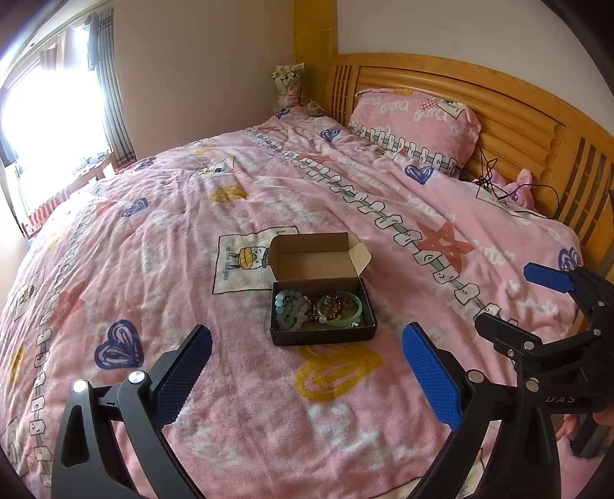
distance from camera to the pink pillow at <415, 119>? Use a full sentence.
The camera is separated from the pink pillow at <415, 119> by 0.764 m.
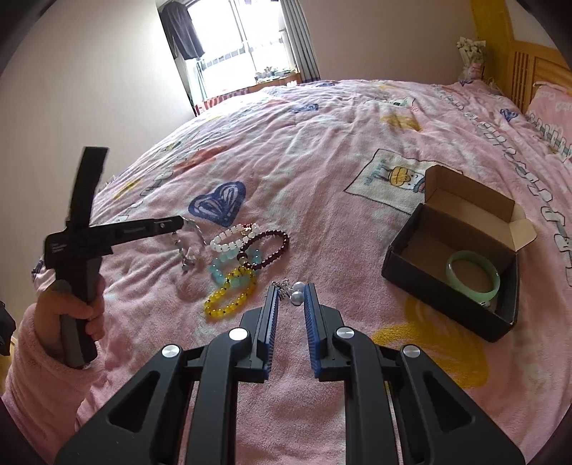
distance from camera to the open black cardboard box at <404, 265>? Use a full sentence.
The camera is separated from the open black cardboard box at <404, 265> by 0.175 m.
